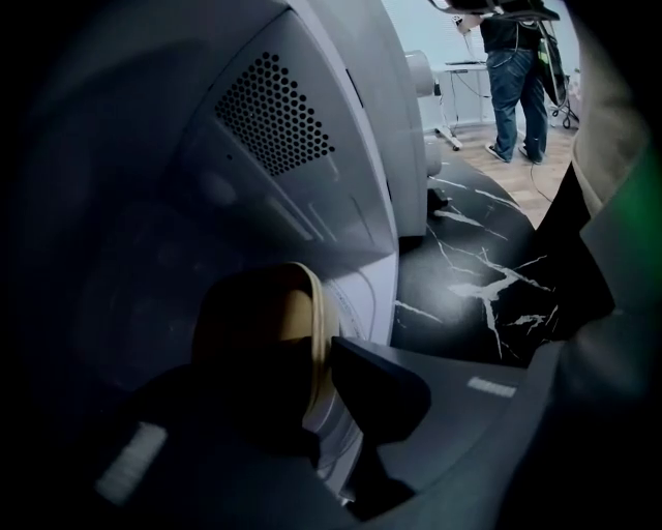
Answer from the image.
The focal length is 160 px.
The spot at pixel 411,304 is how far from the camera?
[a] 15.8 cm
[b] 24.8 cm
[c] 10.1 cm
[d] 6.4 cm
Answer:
[a] 15.8 cm
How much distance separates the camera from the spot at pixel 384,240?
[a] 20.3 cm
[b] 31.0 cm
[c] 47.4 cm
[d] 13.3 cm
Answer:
[d] 13.3 cm
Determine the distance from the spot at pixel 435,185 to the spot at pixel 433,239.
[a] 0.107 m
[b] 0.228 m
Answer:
[a] 0.107 m
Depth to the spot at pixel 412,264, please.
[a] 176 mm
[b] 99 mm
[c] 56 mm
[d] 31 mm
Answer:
[a] 176 mm
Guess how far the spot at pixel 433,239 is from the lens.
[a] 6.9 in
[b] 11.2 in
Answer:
[a] 6.9 in
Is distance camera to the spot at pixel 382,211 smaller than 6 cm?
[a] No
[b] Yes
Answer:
[a] No
